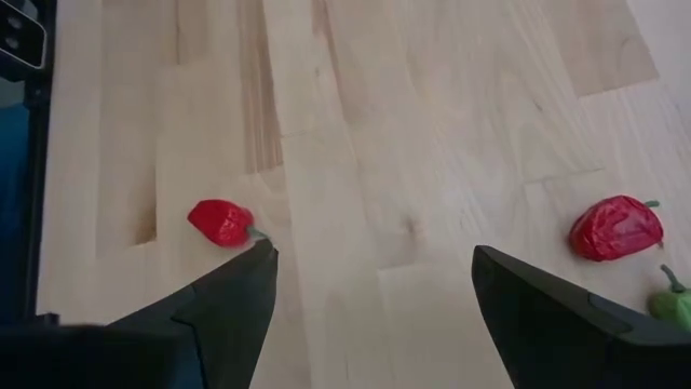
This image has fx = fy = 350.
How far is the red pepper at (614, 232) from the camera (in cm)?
16.6
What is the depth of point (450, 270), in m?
0.197
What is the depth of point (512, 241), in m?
0.196
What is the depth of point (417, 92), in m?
0.227
